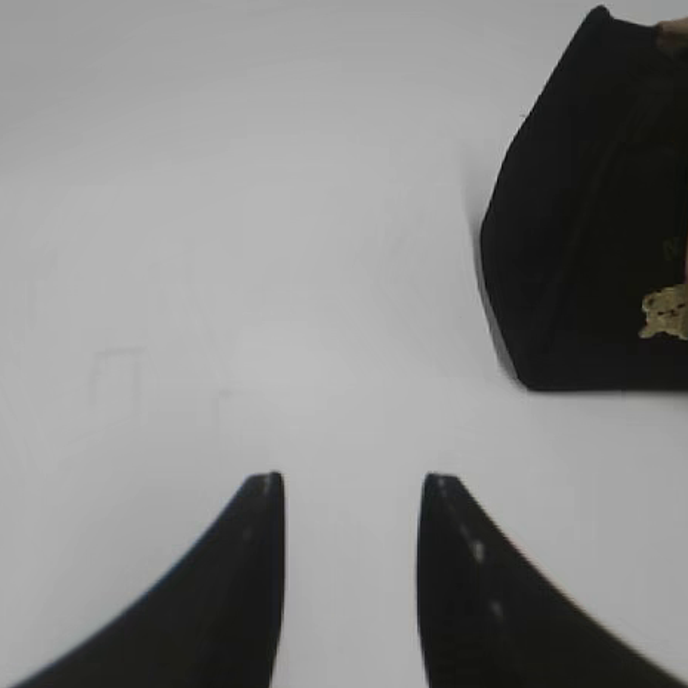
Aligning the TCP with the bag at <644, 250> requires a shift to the right.
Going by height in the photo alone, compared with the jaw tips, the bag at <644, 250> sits higher.
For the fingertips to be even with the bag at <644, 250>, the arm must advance 267 millimeters.
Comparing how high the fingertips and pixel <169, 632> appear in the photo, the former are higher.
